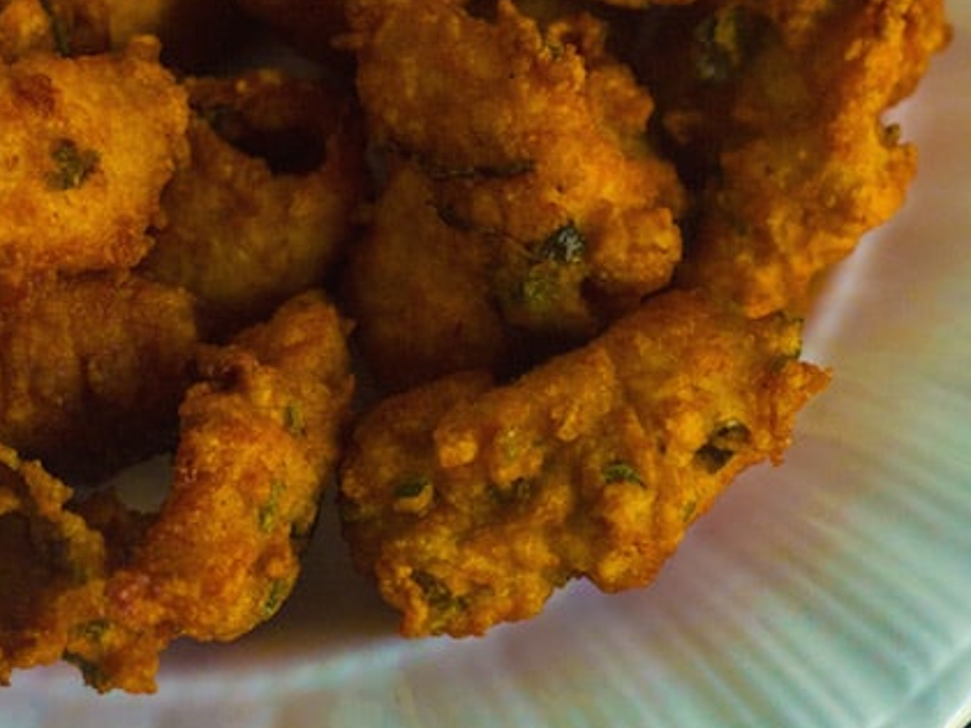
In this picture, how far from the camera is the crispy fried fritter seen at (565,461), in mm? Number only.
487
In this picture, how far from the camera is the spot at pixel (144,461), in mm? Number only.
519
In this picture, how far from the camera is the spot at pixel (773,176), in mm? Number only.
509
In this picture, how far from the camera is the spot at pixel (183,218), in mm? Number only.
513
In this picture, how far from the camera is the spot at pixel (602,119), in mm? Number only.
508
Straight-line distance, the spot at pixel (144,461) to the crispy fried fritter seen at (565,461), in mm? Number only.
69
